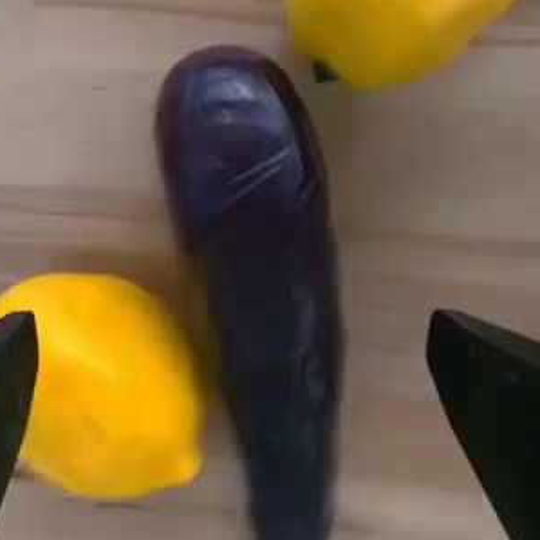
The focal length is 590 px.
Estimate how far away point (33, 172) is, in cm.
18.1
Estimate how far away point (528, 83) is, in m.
0.154
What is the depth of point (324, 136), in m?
0.165
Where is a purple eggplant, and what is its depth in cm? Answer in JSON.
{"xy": [241, 163], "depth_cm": 13.5}
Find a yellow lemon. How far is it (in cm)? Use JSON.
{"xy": [116, 409], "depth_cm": 14.7}
